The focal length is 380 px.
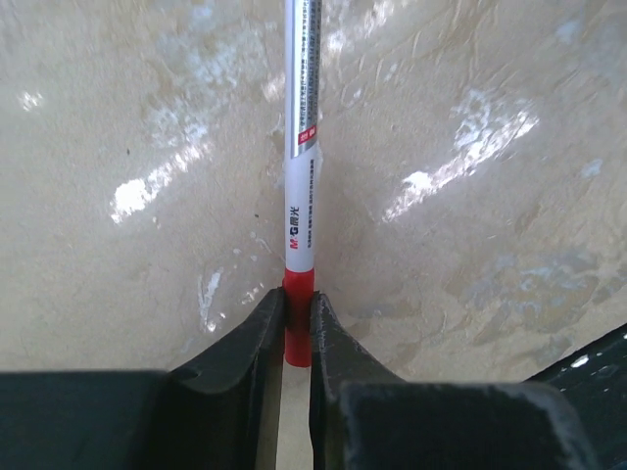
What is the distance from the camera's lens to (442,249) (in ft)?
0.53

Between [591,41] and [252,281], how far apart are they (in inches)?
6.39

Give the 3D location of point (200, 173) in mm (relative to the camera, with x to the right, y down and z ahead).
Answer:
(-49, -26, 155)

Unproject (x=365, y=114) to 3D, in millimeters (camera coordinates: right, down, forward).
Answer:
(18, -49, 149)

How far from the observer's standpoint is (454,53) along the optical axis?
0.471 ft

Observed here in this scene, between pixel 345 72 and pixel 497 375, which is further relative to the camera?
pixel 497 375

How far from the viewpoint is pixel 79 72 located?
0.15m

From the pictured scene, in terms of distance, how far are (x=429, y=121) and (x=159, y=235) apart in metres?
0.12

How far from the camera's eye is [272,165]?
15.4 centimetres

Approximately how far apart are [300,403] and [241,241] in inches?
3.27

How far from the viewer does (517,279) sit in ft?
0.54

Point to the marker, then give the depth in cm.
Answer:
[302,176], 12.1 cm

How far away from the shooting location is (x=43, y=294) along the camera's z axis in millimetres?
169

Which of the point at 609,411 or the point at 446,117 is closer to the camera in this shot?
the point at 446,117

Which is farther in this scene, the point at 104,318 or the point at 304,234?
the point at 104,318

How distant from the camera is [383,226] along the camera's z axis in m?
0.16

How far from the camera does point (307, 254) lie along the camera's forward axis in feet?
0.44

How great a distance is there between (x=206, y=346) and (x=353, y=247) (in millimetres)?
81
